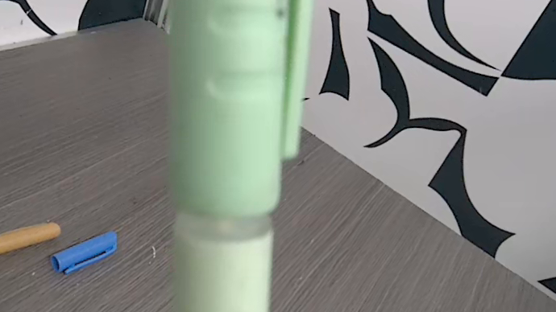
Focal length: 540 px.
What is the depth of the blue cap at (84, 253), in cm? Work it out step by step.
Real size ≈ 5.5 cm
Edge pixels: (53, 267), (117, 240)
Size in pixels = √((117 - 53)² + (267 - 240)²) = 69 px
Distance = focal length × real size / size in pixels = 540 × 5.5 / 69 = 43.0 cm
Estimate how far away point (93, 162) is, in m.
0.531
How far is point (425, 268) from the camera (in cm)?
56.8
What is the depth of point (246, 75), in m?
0.055
